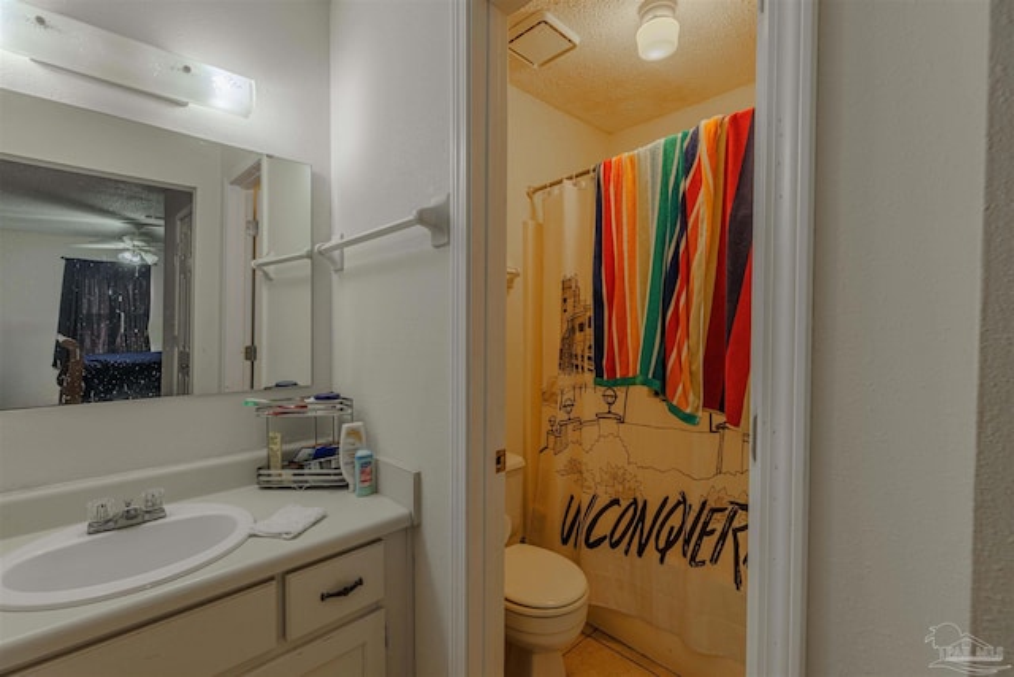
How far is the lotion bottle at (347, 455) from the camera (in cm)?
135.8
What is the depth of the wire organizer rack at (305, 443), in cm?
138.1
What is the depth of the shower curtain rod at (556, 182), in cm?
201.0
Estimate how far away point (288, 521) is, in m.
1.079
